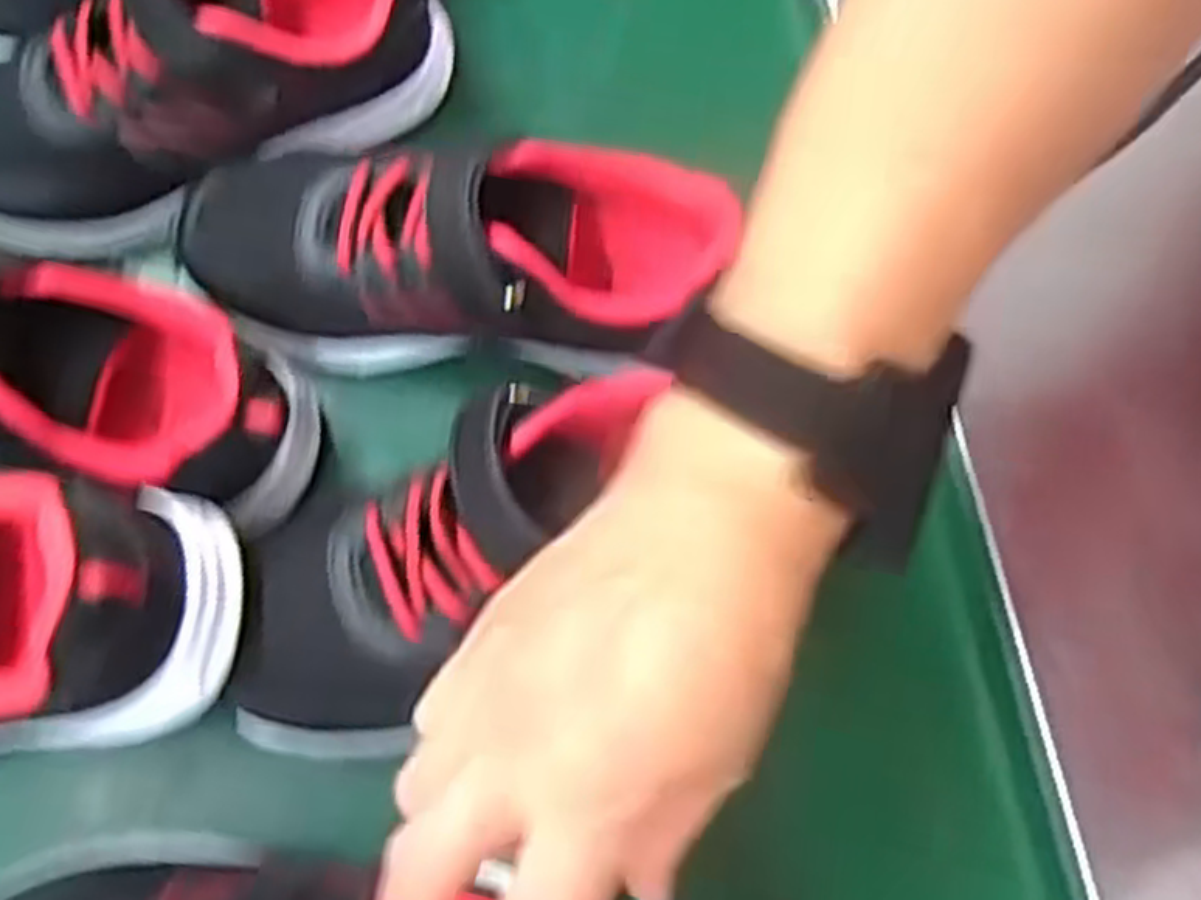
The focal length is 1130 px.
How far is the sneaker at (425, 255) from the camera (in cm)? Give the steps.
Edge pixels: (174, 248), (735, 248)
Real size parallel to the image plane ≈ 20.5 cm
Apparent size = 735 − 174 = 561 px
Distance = focal length × real size ÷ apparent size = 1130 × 20.5 ÷ 561 = 41.3 cm
